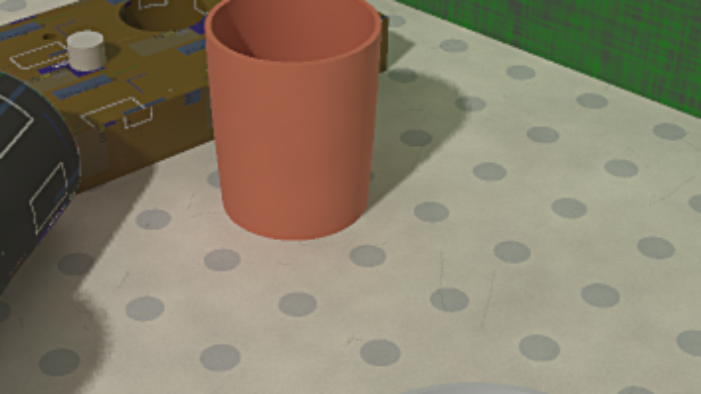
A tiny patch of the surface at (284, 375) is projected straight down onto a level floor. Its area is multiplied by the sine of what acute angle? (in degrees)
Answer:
90
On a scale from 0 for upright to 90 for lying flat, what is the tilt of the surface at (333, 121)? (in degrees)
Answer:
2
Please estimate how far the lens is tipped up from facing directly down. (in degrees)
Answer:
55
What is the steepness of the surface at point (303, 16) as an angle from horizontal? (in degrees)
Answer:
89
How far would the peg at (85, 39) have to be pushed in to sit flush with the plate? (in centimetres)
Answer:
1
